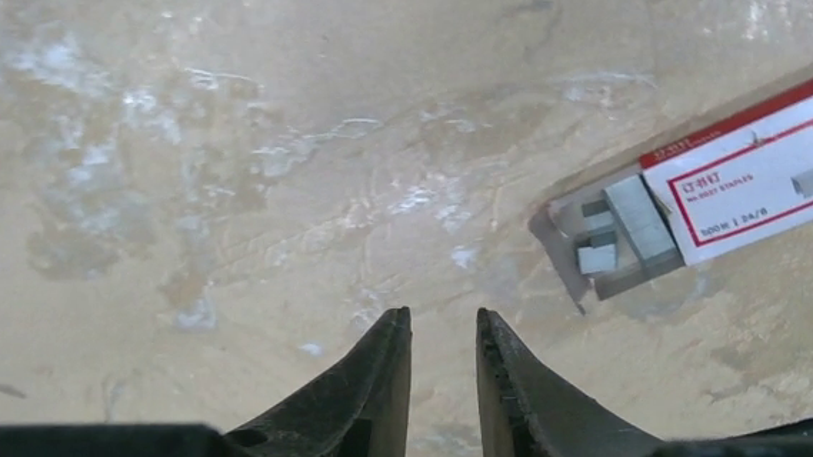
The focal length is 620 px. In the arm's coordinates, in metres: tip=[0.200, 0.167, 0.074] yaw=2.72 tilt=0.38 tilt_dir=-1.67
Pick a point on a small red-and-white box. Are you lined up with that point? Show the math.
Small red-and-white box: at (812, 150)
Spot straight below the gripper: (467, 232)
Offset right in the picture ≈ 0.098 m
Offset up in the picture ≈ 0.037 m
Picture right, in the arm's axes = (cos(yaw), sin(yaw)) = (cos(2.72), sin(2.72)) = (-0.912, 0.409)
Picture up, in the arm's axes = (-sin(yaw), cos(yaw)) = (-0.409, -0.912)
Move = offset right × picture right + offset up × picture up = 0.098 × (-0.912, 0.409) + 0.037 × (-0.409, -0.912) = (-0.105, 0.006) m
New position = tip + move = (0.200, 0.167) + (-0.105, 0.006) = (0.095, 0.173) m
Distance to move = √((-0.105)² + 0.006²) = 0.105 m
Lined up (within 0.02 m)? 0.105 ≥ 0.02, so no
